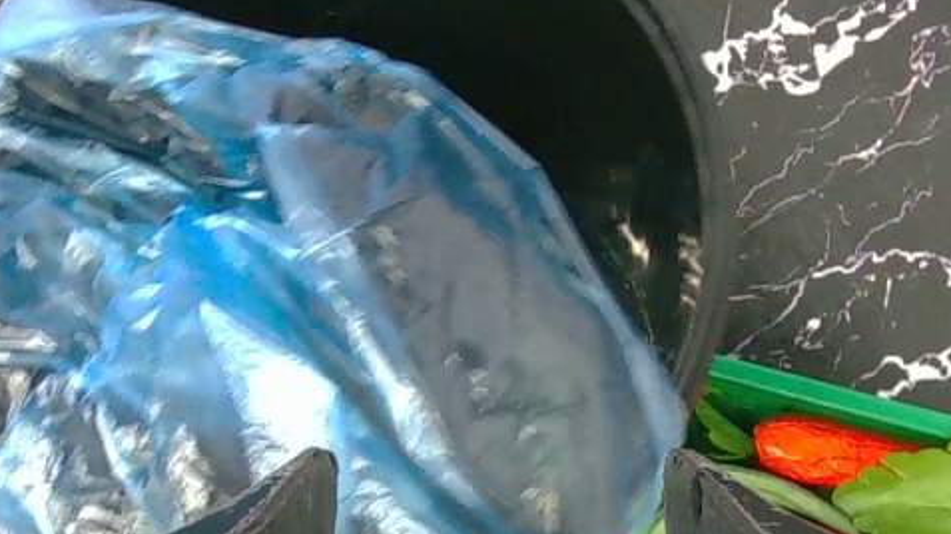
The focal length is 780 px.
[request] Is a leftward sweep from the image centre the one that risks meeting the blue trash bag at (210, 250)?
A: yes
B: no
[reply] A
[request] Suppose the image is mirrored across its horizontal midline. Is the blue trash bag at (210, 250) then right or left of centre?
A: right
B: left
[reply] B
